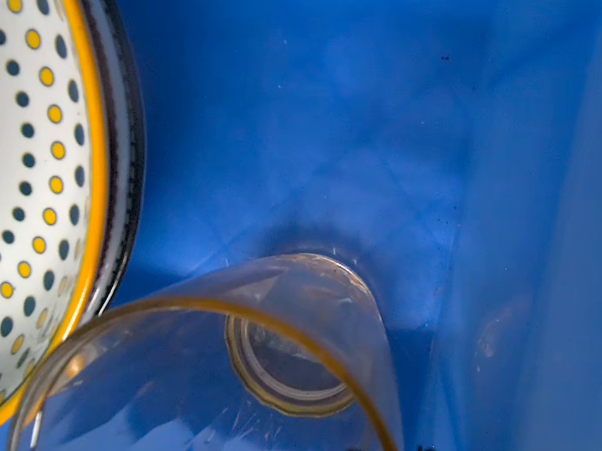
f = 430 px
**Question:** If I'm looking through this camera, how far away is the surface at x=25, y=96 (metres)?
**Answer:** Around 0.158 m.

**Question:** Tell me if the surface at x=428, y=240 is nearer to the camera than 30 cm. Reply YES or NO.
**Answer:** YES.

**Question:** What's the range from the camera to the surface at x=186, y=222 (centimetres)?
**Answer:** Around 18.5 cm.

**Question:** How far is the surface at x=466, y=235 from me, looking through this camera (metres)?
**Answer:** Around 0.153 m.

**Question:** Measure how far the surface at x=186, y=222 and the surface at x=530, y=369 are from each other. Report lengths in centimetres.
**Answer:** Around 14.3 cm.

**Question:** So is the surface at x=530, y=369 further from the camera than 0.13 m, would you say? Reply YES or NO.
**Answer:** NO.

